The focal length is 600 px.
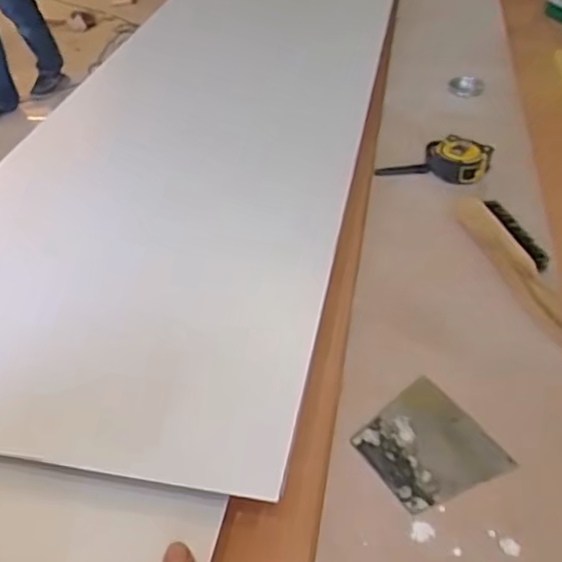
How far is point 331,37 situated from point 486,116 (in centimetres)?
55.1

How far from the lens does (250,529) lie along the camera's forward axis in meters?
0.468

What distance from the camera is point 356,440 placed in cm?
50.7

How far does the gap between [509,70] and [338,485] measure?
0.809m

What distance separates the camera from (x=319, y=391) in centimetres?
54.3

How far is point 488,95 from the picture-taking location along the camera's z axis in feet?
3.181

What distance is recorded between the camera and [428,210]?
0.749 meters

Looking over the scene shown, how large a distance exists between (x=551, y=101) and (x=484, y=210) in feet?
1.858

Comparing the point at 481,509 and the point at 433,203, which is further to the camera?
the point at 433,203

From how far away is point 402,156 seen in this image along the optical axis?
98.0 centimetres

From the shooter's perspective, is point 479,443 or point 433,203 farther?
point 433,203

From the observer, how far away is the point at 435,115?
3.212 ft

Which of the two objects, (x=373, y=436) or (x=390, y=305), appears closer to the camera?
(x=373, y=436)

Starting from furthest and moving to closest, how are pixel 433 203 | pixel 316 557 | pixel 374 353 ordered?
1. pixel 433 203
2. pixel 374 353
3. pixel 316 557

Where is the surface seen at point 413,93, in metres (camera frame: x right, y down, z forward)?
(0.220, -0.311, 0.995)

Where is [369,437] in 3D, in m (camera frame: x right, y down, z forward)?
(0.075, 0.132, 0.508)

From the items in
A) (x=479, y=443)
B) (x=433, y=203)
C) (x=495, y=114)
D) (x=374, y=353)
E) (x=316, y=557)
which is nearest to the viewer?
(x=316, y=557)

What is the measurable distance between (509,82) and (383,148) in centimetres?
23.4

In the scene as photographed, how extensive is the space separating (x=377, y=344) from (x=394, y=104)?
1.793 ft

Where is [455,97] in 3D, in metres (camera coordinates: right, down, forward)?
(0.287, -0.301, 0.985)

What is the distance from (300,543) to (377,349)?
200 mm

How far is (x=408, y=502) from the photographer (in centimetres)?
46.2

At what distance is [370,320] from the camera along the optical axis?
24.25 inches
